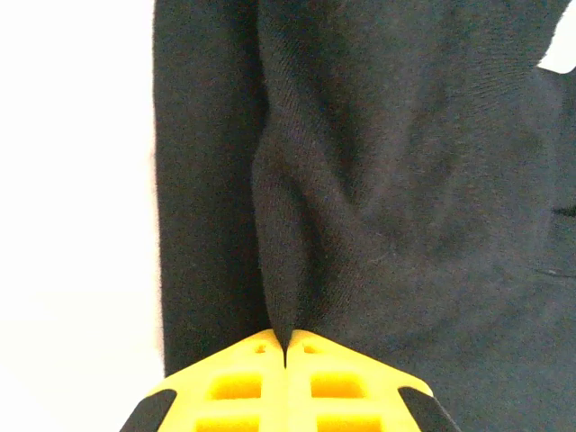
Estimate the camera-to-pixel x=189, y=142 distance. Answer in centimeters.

approximately 9.9 cm

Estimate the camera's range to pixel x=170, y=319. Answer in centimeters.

approximately 10.1 cm

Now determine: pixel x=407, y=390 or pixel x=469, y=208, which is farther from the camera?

pixel x=469, y=208

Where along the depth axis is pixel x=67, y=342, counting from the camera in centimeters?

approximately 9.2 cm

